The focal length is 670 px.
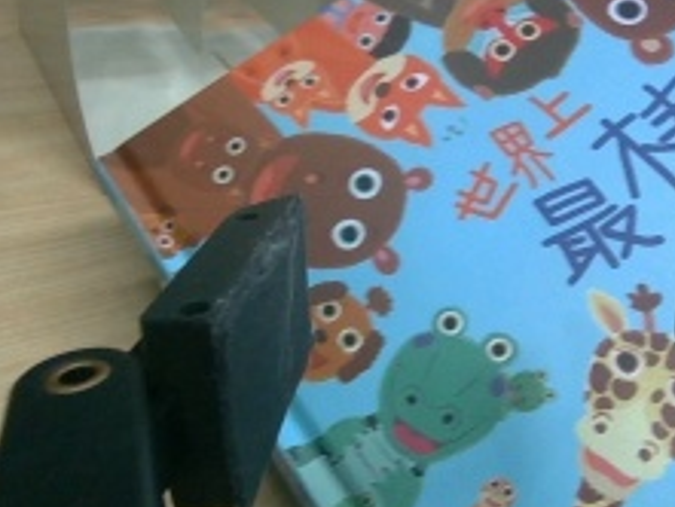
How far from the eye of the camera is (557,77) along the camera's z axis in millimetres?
190

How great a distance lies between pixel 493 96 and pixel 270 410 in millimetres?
135

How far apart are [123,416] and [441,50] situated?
164 millimetres

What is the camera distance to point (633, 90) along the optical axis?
0.602 feet

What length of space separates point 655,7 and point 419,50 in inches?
2.95

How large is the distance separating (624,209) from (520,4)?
7.6 centimetres

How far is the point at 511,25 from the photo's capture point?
19.9 cm

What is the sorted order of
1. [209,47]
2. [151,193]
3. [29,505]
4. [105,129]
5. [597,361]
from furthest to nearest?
[209,47]
[105,129]
[151,193]
[597,361]
[29,505]

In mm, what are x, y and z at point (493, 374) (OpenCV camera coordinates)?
(39, 30, 164)

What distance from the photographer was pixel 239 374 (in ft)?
0.26

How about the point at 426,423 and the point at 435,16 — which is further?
the point at 435,16

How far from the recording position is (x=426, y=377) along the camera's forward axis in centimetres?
16.7

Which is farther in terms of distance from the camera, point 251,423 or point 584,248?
point 584,248

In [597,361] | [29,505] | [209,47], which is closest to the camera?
[29,505]

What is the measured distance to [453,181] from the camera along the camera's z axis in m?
0.18

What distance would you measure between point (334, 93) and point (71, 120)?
0.13 meters

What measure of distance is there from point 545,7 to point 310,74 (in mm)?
77

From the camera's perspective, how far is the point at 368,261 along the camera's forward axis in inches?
7.14

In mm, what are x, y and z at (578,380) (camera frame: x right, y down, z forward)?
(60, 32, 159)

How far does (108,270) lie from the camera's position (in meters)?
0.24

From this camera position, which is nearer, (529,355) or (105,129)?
(529,355)

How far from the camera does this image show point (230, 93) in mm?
211

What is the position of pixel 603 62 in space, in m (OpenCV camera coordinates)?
(0.080, -0.058, 0.188)
